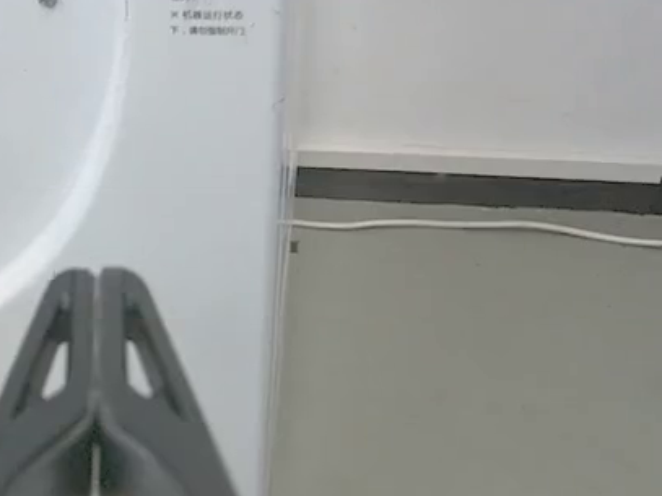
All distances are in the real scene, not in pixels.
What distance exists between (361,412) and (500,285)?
231mm

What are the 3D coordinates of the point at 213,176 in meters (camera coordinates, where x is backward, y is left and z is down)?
(-0.352, 0.051, -0.032)

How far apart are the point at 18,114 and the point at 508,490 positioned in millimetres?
521

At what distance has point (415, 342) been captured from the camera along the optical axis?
83.4 centimetres

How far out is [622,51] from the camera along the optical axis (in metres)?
0.890

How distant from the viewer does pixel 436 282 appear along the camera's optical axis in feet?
2.974

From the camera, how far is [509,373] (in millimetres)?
814

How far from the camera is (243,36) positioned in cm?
31.3

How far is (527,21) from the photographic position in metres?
0.870

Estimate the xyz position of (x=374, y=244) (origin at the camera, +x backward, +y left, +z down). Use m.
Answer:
(-0.950, -0.043, -0.005)

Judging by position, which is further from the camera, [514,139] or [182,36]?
[514,139]

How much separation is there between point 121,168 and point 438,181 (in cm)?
66.8

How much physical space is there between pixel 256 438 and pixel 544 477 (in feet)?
1.134

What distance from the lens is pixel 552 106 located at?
3.042 feet

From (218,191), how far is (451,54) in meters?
0.584

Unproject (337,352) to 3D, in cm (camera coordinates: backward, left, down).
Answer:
(-81.9, -0.2, 10.1)

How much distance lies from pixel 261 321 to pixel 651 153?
66.6 cm

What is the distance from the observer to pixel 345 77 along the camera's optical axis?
35.71 inches

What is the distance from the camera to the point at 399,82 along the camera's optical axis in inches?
35.90
